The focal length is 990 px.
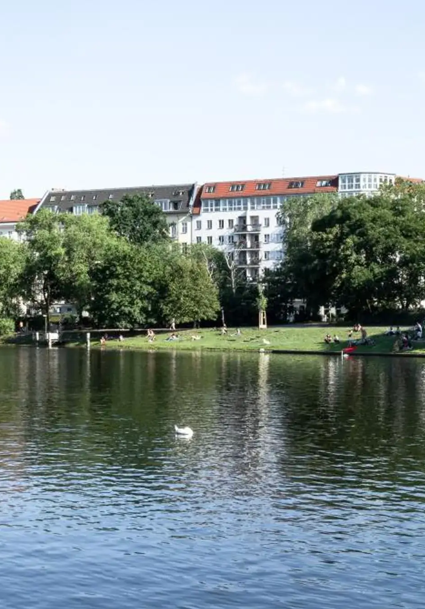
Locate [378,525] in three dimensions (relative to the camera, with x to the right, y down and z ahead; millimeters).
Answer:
(4824, 6434, 28435)

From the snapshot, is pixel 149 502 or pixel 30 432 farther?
pixel 30 432

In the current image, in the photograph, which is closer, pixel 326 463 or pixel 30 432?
pixel 326 463

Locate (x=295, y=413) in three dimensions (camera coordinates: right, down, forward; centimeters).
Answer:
(479, 636, 5716)

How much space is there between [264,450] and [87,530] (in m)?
16.7

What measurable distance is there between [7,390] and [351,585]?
51.2 metres

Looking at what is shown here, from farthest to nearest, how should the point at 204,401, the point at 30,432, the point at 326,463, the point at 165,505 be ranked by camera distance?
the point at 204,401 > the point at 30,432 > the point at 326,463 > the point at 165,505

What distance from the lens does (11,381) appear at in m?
79.0

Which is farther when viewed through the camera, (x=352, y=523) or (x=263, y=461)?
(x=263, y=461)

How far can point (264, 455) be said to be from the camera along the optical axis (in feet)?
137

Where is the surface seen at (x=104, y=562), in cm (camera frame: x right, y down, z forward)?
(-268, 640, 2422)

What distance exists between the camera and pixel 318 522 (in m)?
28.9

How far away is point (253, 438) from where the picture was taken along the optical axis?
47.0 m

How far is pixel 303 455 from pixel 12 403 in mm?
25516

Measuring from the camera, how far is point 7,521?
94.5 ft

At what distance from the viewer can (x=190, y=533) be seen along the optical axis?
27.5m

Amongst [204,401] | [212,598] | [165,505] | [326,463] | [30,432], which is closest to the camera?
[212,598]

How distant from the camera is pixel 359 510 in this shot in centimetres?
3049

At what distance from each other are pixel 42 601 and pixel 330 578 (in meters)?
6.67

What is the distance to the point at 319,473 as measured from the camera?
37.3 meters

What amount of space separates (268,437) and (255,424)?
190 inches

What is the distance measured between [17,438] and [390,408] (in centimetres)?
2364

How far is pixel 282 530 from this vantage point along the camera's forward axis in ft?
91.6
